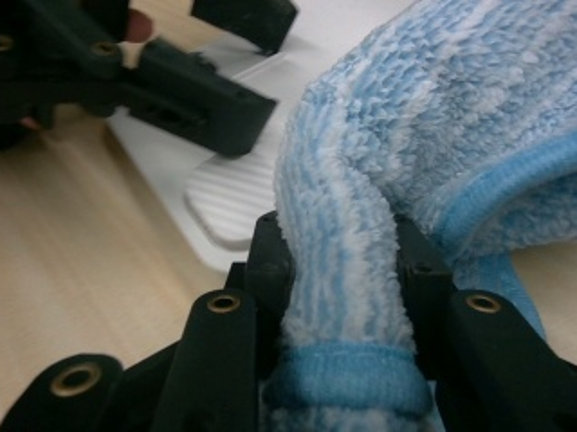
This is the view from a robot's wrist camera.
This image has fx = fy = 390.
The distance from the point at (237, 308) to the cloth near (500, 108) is 7 centimeters.
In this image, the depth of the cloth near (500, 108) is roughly 9 centimeters.
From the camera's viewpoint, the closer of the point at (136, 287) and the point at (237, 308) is the point at (237, 308).
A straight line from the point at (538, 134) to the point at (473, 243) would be 3 centimeters long.
